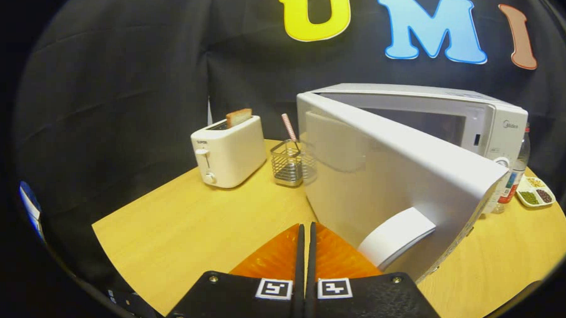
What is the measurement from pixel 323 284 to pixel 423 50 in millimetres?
712

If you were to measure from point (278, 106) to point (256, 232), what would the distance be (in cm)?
61.9

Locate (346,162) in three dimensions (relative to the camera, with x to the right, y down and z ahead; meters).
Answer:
(0.061, 0.004, 0.191)

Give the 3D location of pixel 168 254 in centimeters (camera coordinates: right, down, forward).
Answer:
(-22.3, 20.7, 30.1)

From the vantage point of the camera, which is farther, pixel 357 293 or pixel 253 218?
pixel 253 218

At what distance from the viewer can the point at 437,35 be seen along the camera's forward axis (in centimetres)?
37.7

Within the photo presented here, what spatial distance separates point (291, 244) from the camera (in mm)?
116

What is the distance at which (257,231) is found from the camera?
1.170 ft

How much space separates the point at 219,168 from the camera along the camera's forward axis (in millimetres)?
486

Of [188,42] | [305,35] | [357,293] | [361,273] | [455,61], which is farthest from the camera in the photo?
[188,42]

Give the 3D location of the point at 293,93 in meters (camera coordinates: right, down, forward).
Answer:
(0.037, -0.295, 0.763)

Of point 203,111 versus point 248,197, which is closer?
point 248,197

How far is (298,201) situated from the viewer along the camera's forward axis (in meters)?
0.43

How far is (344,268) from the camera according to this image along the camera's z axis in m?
0.09

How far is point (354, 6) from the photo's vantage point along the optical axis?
0.48 metres

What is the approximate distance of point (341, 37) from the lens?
57.3 centimetres

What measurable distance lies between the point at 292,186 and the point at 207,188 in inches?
9.18

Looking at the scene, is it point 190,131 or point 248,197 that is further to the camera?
point 190,131

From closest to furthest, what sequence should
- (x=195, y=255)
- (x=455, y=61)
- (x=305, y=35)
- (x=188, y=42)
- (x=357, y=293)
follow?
1. (x=357, y=293)
2. (x=195, y=255)
3. (x=455, y=61)
4. (x=305, y=35)
5. (x=188, y=42)

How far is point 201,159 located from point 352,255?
1.523 feet

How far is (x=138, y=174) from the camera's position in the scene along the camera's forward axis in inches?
28.47

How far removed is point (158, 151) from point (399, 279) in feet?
3.16

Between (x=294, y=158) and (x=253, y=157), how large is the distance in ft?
0.48
